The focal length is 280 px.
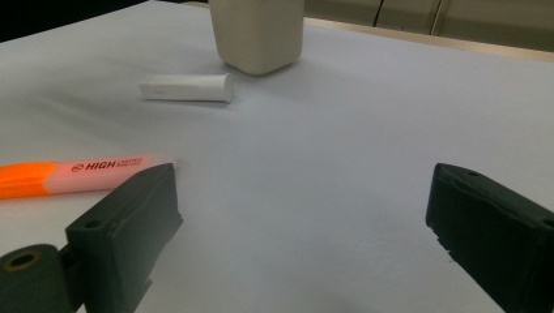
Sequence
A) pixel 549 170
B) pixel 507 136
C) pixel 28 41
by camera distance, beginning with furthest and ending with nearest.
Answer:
pixel 28 41 > pixel 507 136 > pixel 549 170

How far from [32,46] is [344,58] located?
1.459ft

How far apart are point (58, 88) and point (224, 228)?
0.279m

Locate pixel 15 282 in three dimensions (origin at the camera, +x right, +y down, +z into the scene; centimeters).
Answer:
(-4.6, 2.2, 5.0)

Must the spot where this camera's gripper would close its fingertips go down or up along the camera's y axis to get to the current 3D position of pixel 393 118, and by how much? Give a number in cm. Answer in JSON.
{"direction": "up", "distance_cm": 4.2}

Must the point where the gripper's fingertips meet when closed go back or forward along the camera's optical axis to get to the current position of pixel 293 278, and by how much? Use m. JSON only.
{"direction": "forward", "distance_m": 0.035}

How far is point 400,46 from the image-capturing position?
361 millimetres

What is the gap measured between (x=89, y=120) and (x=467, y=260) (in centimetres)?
29.7

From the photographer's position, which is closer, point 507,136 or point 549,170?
point 549,170

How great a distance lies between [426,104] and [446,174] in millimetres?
203

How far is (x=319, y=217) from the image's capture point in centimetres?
17.5

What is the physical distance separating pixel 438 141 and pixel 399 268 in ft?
0.395

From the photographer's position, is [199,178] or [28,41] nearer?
[199,178]

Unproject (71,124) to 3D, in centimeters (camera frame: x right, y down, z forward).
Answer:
(-18.7, -3.0, 25.7)

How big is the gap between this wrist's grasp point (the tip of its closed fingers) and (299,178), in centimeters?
8.7

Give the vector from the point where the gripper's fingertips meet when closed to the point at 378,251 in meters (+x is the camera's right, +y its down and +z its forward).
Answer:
(0.048, 0.044, 0.044)

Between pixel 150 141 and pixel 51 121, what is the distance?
0.110 m

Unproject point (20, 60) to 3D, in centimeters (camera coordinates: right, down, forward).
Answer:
(-33.6, -12.7, 37.0)

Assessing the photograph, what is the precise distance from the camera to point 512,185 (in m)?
0.187

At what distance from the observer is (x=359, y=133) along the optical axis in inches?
9.19

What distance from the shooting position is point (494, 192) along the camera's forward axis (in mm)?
73

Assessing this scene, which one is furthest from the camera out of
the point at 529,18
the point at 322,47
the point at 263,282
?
the point at 529,18

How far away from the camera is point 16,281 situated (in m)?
0.050

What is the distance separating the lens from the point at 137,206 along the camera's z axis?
0.067 meters

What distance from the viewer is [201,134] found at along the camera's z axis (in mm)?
240

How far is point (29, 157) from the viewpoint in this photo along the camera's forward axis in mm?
225
